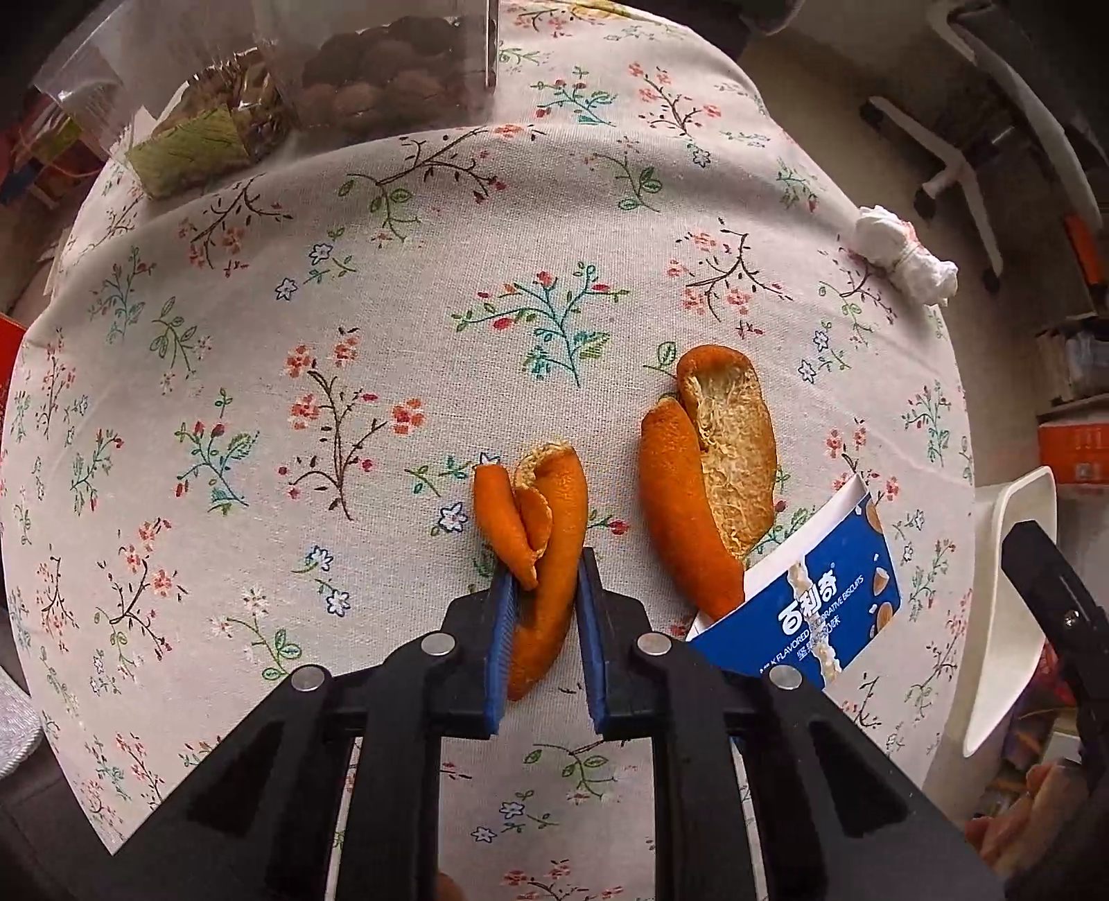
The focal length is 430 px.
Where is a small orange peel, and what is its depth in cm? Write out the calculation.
Position in the image: (494, 502)
Endpoints: (478, 465), (532, 590)
Span in pixels = √((532 - 478)² + (590 - 465)²) = 136 px
Real span ≈ 3.6 cm
Distance from the camera = focal length × real span / span in pixels = 430 × 3.6 / 136 = 11.4 cm
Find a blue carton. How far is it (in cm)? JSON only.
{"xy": [822, 595], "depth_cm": 11.6}
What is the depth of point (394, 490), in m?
0.12
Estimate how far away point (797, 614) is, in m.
0.11
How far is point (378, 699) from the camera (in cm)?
5.9
